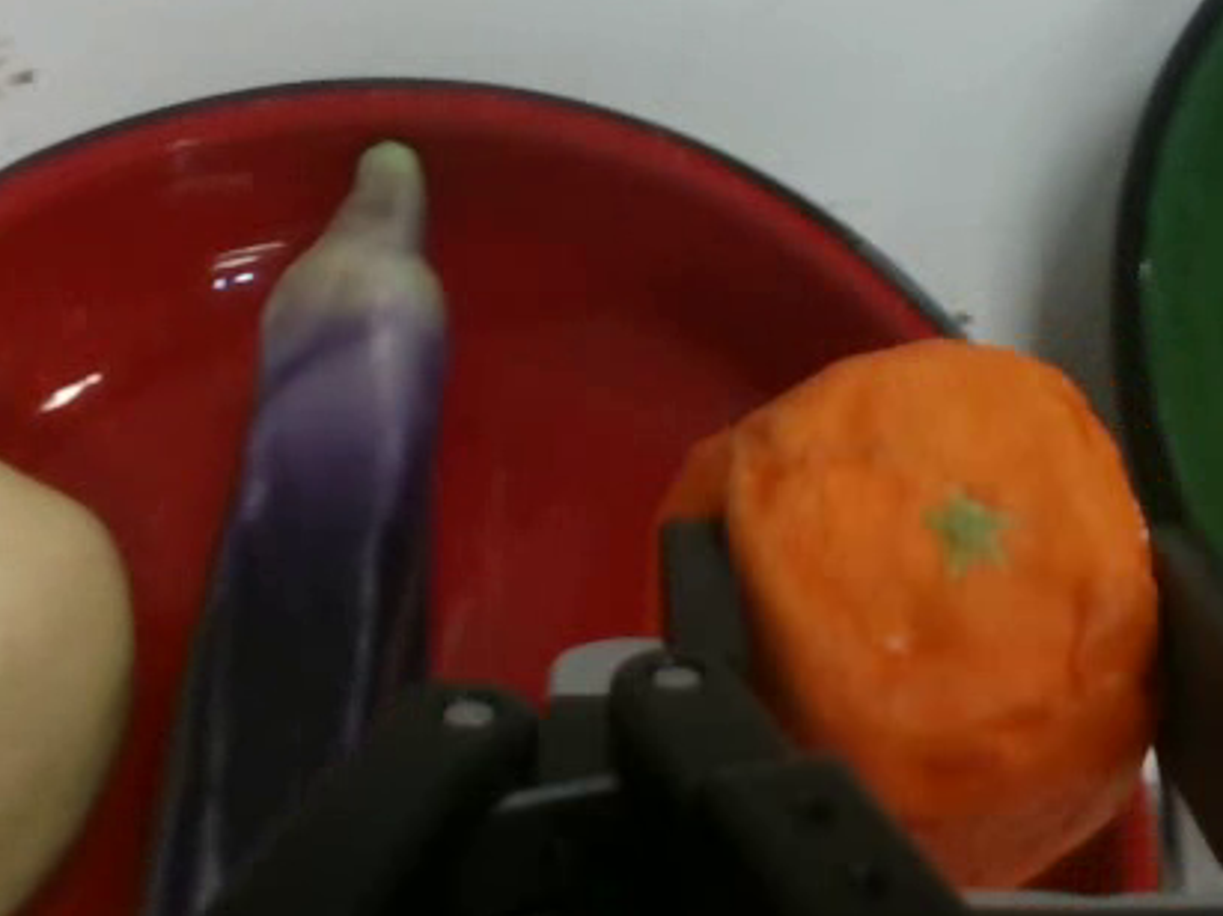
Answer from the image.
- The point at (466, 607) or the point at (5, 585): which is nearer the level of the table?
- the point at (466, 607)
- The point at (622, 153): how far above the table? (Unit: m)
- about 0.035 m
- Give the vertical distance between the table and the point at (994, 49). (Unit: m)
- about 0.000 m
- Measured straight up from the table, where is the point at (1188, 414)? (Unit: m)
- about 0.024 m
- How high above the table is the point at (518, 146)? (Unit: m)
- about 0.033 m
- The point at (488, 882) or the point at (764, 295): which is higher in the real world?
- the point at (488, 882)
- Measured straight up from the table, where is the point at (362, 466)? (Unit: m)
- about 0.033 m
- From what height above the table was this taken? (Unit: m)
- about 0.285 m
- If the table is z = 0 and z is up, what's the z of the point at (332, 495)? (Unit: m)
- about 0.034 m
